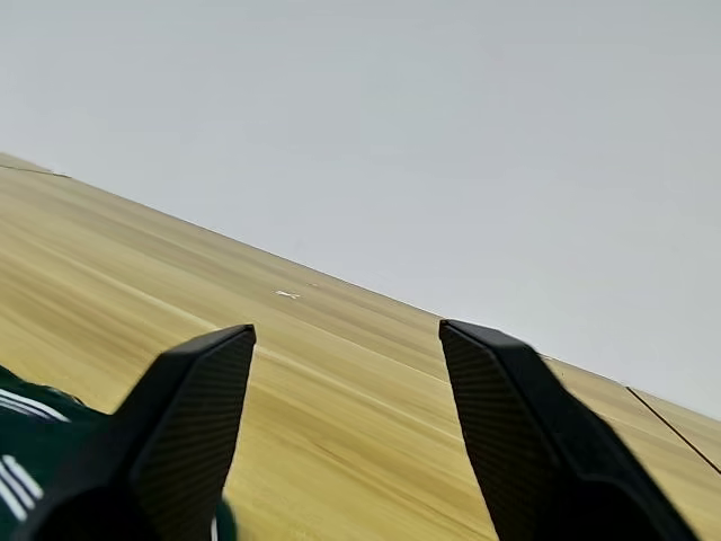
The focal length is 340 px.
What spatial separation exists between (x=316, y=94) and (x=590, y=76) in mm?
392

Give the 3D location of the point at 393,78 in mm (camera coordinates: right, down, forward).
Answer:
(54, -316, 511)

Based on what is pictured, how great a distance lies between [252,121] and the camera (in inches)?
24.27

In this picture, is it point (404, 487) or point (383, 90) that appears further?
point (383, 90)

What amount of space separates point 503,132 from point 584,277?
0.793 ft

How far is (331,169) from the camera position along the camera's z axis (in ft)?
1.934

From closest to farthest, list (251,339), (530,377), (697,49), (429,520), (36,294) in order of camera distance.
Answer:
1. (530,377)
2. (251,339)
3. (429,520)
4. (36,294)
5. (697,49)

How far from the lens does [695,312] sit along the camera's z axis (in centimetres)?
47.0

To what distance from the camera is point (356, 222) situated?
60.0 cm

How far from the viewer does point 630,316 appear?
49.6cm

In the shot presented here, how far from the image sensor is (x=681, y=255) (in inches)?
18.06

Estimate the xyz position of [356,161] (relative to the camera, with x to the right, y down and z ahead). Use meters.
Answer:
(-0.002, -0.215, 0.570)

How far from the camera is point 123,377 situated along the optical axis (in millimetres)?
234

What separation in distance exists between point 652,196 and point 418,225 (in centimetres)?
31.2

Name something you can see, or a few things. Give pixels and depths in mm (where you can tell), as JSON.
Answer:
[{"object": "T-shirt", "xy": [28, 452]}, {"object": "pale wall", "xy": [394, 125], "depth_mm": 528}]

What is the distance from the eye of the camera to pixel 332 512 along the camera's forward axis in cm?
18.4

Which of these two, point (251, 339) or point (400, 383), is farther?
point (400, 383)

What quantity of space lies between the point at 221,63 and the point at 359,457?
678mm
